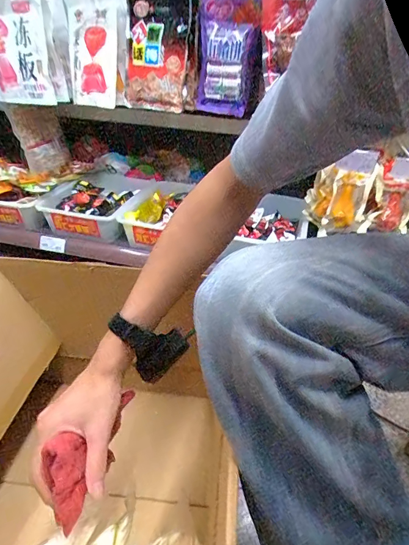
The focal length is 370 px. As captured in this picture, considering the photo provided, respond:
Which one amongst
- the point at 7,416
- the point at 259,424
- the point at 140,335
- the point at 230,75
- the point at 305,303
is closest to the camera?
the point at 305,303

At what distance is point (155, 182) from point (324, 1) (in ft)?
3.04

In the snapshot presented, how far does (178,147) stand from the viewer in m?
1.11

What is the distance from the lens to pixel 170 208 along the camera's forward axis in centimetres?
106.6

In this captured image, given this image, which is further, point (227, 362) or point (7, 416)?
point (7, 416)

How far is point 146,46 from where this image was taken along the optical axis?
2.549ft

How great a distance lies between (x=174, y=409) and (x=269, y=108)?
23.25 inches

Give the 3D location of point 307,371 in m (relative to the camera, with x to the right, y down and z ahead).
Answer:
(0.082, 0.080, 0.292)

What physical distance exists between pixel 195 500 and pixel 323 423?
372 millimetres

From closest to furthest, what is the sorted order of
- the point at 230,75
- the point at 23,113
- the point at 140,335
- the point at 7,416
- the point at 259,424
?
the point at 259,424 < the point at 140,335 < the point at 7,416 < the point at 230,75 < the point at 23,113

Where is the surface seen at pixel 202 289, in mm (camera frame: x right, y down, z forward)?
(-2, 15, 319)

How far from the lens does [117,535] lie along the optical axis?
387 mm

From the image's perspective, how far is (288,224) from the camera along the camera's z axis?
3.412ft

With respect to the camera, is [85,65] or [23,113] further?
[23,113]

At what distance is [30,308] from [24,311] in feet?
0.04

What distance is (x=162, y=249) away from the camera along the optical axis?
0.42m

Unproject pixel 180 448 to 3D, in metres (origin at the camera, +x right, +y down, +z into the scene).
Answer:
(-0.045, 0.324, 0.663)

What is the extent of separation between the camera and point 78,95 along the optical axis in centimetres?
90.1

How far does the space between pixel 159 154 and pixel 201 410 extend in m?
0.76

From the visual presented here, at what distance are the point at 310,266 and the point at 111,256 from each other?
79.3 cm

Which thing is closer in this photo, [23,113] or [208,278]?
[208,278]

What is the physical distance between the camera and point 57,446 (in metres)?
0.36

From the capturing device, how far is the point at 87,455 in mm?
375
